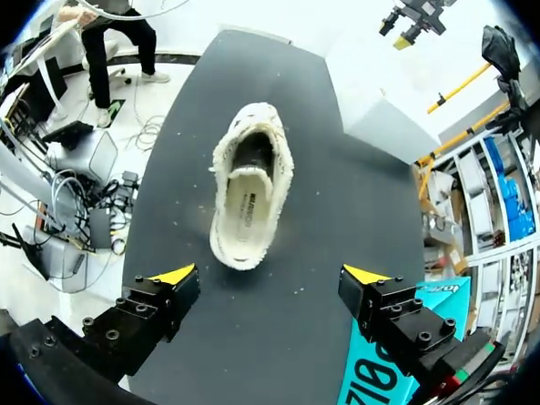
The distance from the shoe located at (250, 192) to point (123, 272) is 22.5 cm.
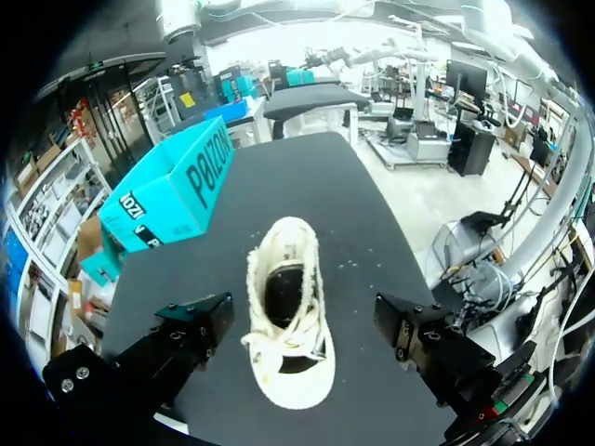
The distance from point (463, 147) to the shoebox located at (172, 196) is 224.4 cm.
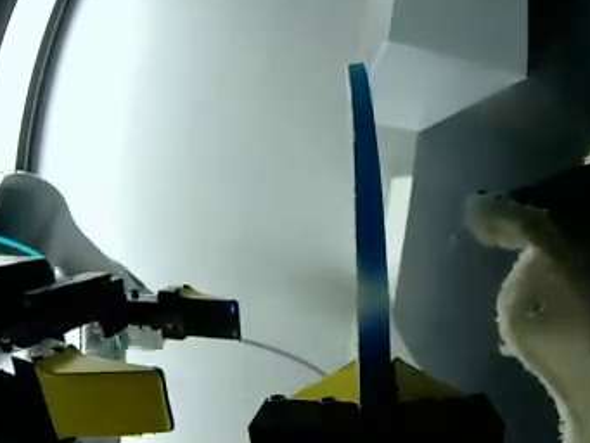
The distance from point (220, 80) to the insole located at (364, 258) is 154.4 cm.
